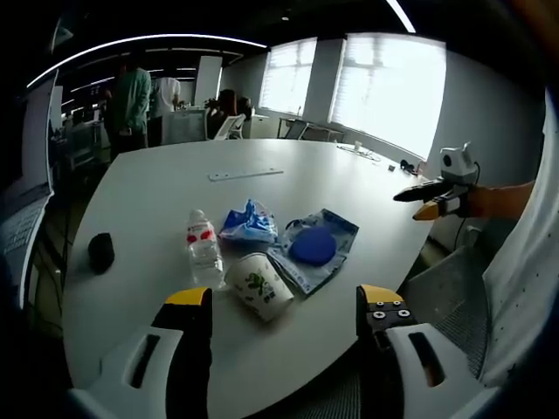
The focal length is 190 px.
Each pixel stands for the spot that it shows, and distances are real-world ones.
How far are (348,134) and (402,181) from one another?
6.074ft

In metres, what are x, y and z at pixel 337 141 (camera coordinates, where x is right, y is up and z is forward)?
(0.816, 1.027, 2.626)

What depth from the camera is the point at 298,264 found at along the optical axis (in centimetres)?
31.4

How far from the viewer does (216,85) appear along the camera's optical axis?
4599 millimetres

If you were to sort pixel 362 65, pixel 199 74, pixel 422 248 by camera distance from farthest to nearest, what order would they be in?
pixel 199 74 → pixel 362 65 → pixel 422 248

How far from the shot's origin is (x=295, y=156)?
98.5cm

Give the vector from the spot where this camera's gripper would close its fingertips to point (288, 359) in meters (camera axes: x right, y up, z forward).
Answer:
(0.008, -0.143, 0.054)

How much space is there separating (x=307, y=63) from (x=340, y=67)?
89.3cm

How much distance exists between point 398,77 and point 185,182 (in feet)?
9.27

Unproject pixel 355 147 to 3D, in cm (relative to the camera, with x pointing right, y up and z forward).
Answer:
(73.3, 63.1, 174.7)

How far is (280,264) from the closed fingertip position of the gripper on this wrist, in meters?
0.17

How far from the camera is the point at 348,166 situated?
102.7cm

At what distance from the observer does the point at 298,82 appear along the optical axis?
3.14 m

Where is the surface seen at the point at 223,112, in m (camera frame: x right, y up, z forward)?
(-0.714, 1.124, 1.855)

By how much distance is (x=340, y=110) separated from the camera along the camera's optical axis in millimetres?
2640

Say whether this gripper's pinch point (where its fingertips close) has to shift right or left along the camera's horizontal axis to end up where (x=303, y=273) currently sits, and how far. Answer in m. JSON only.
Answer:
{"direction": "right", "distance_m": 0.035}

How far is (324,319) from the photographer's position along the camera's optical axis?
23.8 centimetres

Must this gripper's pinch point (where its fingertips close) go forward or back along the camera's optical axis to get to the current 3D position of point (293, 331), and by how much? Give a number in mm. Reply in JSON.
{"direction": "forward", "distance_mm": 92}

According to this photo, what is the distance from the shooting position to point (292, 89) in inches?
130.43

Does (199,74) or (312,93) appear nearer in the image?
(312,93)

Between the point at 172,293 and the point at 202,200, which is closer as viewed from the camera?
the point at 172,293

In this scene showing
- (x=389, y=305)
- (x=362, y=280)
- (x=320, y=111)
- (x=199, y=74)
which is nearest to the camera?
(x=389, y=305)

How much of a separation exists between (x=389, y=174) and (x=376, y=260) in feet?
3.26

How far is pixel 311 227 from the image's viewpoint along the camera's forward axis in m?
0.39

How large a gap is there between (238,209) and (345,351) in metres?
0.38

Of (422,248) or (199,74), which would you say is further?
(199,74)

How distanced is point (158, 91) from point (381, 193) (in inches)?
108.20
